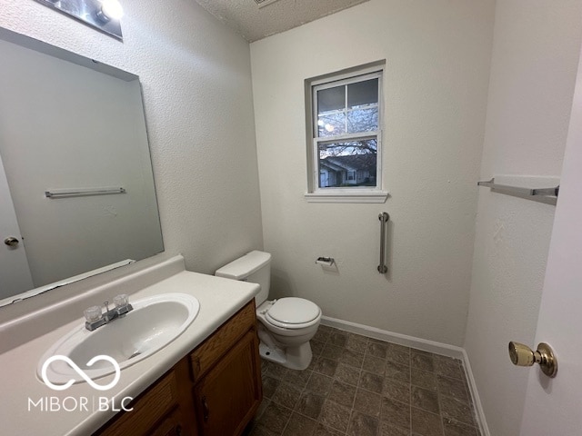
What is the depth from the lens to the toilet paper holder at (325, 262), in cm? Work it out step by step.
Opposite edges: (316, 260), (335, 263)
Actual size across the view ≈ 16.8 cm
Size in the image = sqrt((335 - 316)^2 + (263 - 260)^2) = 19 px
Focal length ≈ 230 px
Depth = focal length * actual size / size in the image = 230 * 16.8 / 19 = 203.4 cm
